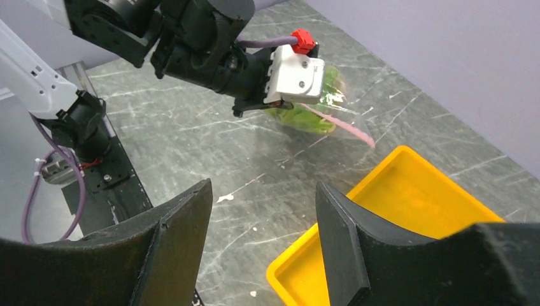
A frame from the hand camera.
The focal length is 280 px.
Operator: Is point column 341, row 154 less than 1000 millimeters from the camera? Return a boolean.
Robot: true
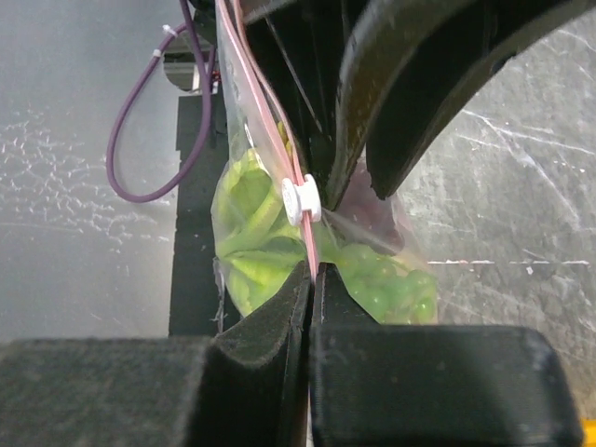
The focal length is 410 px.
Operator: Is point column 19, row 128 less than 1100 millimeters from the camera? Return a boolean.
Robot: true
